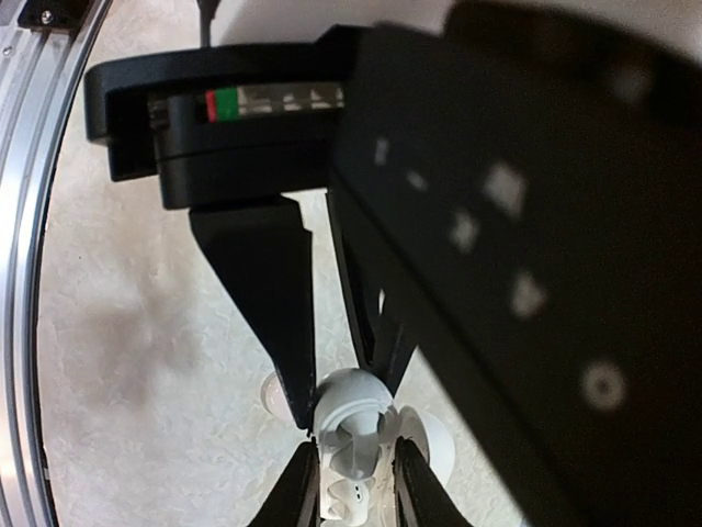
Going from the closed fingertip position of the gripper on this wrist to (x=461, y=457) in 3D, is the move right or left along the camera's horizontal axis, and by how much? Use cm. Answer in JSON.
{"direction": "right", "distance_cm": 14.5}

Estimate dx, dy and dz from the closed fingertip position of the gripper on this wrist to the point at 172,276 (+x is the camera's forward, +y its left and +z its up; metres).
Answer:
(0.191, 0.149, 0.041)

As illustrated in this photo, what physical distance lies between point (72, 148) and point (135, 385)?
205mm

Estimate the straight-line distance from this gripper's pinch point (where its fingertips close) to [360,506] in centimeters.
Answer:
2.9

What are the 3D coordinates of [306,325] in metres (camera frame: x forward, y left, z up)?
(0.081, 0.010, -0.014)

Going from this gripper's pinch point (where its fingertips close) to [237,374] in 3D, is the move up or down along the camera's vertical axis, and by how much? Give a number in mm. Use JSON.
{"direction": "down", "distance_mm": 47}

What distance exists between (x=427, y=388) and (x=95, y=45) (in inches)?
19.36

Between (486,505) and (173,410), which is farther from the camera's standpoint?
(486,505)

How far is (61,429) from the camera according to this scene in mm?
232

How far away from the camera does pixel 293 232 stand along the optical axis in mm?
68

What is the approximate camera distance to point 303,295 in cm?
7.6

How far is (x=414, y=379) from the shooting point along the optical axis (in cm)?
40.0

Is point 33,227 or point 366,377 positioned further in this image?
point 33,227

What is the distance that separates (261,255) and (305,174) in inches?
0.67

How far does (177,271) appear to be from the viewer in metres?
0.286

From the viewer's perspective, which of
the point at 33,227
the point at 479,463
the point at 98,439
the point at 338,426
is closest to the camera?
the point at 338,426

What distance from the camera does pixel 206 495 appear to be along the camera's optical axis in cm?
29.2

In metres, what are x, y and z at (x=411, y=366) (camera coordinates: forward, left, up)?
(0.400, -0.065, -0.115)

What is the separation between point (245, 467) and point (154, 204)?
9.95 inches

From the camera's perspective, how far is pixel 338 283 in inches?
13.99

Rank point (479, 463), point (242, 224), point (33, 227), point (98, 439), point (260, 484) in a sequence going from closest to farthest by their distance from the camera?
1. point (242, 224)
2. point (33, 227)
3. point (98, 439)
4. point (260, 484)
5. point (479, 463)

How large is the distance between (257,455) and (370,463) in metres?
0.273

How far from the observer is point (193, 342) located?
29.2 cm

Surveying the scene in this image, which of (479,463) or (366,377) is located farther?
(479,463)

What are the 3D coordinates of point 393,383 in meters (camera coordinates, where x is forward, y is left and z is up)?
(0.109, -0.012, -0.037)

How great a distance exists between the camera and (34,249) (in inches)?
8.91

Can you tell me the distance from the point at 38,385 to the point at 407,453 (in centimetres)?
31.7
